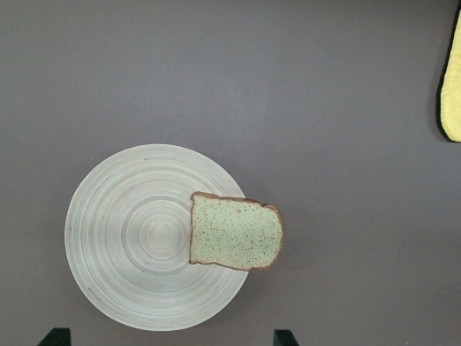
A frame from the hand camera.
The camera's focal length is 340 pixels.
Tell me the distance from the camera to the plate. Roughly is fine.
56 cm
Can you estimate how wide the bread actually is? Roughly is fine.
14 cm
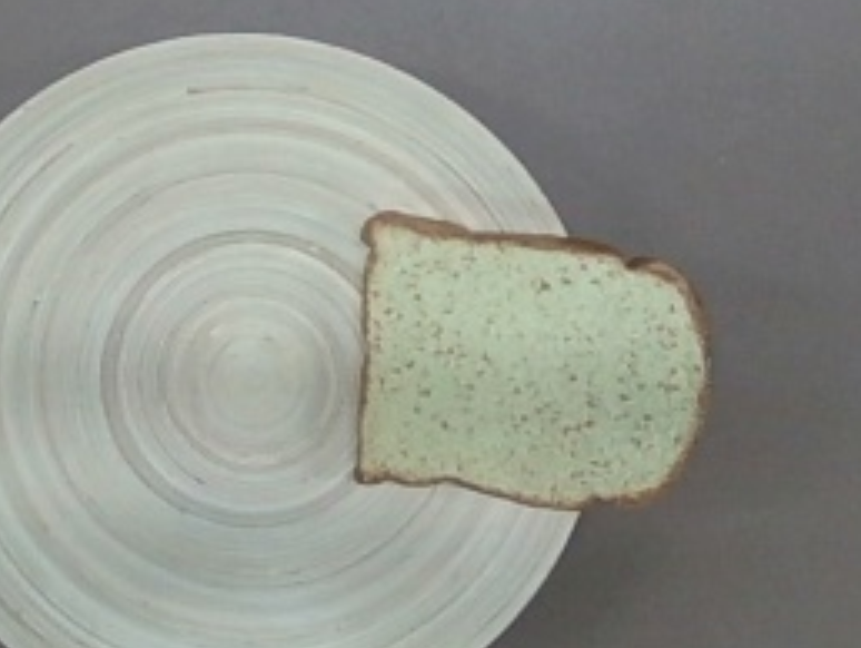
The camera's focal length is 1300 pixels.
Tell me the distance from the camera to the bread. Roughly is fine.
52 cm
